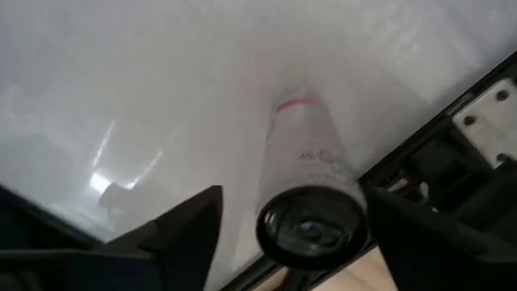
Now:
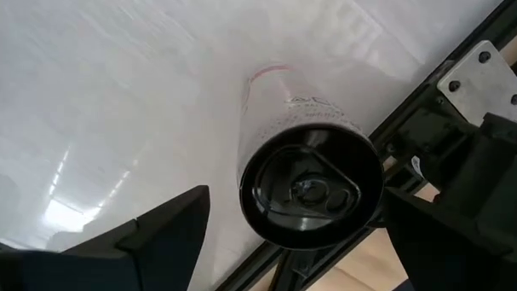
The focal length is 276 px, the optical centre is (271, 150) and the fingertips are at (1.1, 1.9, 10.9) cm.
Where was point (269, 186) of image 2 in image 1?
[279, 223]
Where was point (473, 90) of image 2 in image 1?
[488, 125]
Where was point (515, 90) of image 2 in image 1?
out of view
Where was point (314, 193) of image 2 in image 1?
[313, 232]
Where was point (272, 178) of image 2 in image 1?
[281, 217]
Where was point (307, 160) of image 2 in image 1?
[310, 209]
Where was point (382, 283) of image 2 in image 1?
[389, 289]
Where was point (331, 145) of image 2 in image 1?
[328, 201]
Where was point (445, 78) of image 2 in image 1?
[460, 113]
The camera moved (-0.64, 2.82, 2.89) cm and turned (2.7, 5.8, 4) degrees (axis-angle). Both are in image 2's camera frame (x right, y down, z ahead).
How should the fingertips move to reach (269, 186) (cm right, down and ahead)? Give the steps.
Match in image 1: (279, 223)
Lens distortion: small
Without the rotation = (279, 223) rotated by (-2.7, -5.8, -4) degrees = (257, 237)
Disparity in y = 237 − 186 = 51 px
Pixels from centre = 237 − 150 = 87 px
Depth = (focal length × move down − pixels from centre × move ahead) ÷ disparity = (276 × 2.82 − 87 × 2.89) ÷ 51 = (778.32 − 251.43) ÷ 51 = 526.89 ÷ 51 = 10.3 cm
Right of the camera = (x − centre x) × depth ÷ focal length = (269 − 271) × 10.3 ÷ 276 = -0.1 cm
Down from the camera = (y − centre y) × depth ÷ focal length = (186 − 150) × 10.3 ÷ 276 = 1.3 cm
From the fingertips = (right, down, depth) − fingertips = (-0.1, 1.3, 10.3) − (1.1, 1.9, 10.9) = (-1.2, -0.6, -0.6) cm
Between the fingers? yes
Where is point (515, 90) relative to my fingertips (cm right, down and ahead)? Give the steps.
Match in image 1: out of view, so can't triangulate
Depth ≈ 21.4 cm
Right of the camera ≈ 19.2 cm
Down from the camera ≈ -4.7 cm
From the fingertips = (right, down, depth) − fingertips = (19.2, -4.7, 21.4) − (1.1, 1.9, 10.9) = (18.1, -6.6, 10.5) cm
Between the fingers? no
